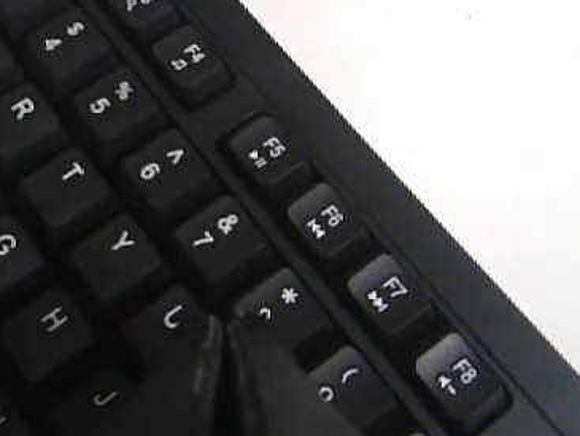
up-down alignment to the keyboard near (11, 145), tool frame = up by 2.6 centimetres
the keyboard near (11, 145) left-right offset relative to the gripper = left by 4.3 centimetres
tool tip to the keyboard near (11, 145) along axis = 5.5 centimetres
